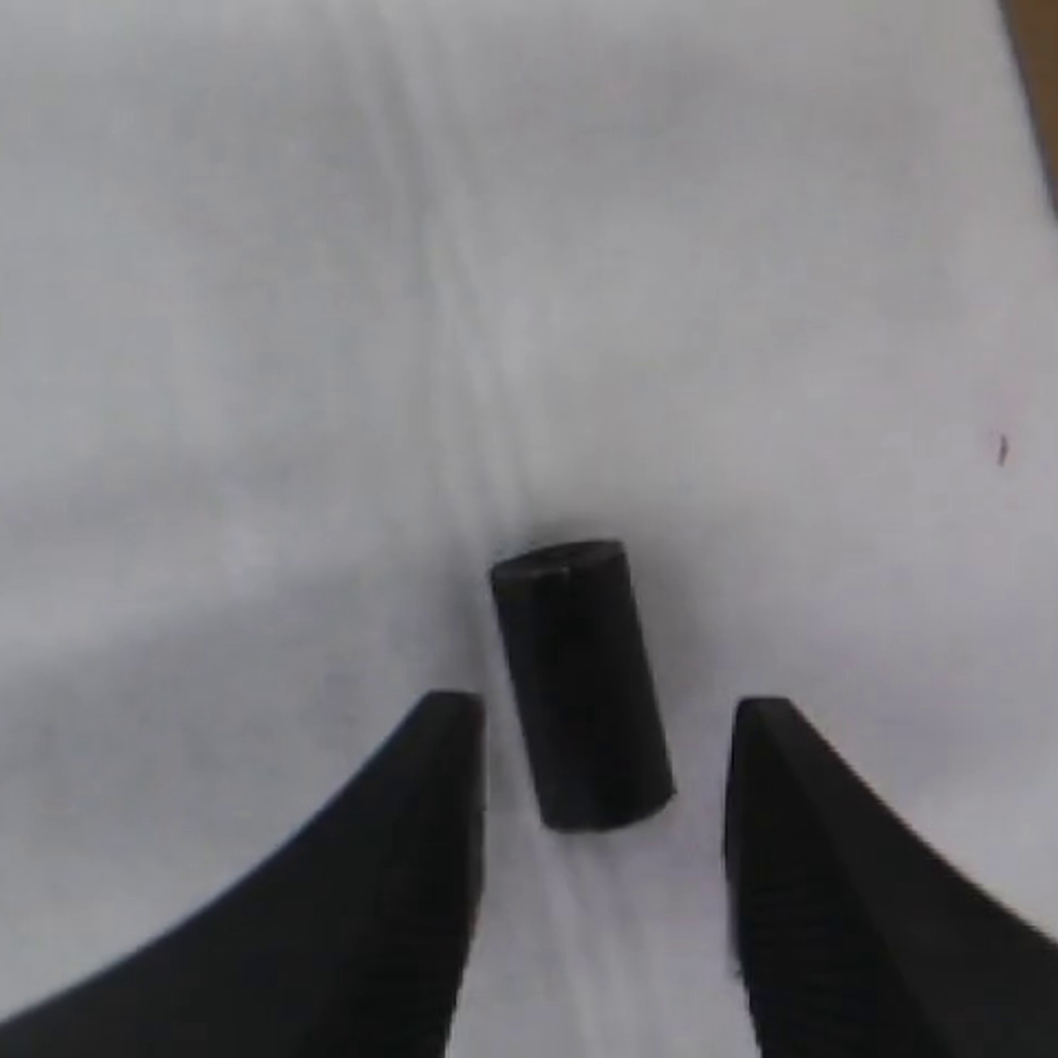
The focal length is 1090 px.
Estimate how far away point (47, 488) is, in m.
0.128
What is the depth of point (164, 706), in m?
0.132
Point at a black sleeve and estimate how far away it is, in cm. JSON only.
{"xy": [583, 684], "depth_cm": 13.0}
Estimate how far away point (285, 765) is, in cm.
13.6
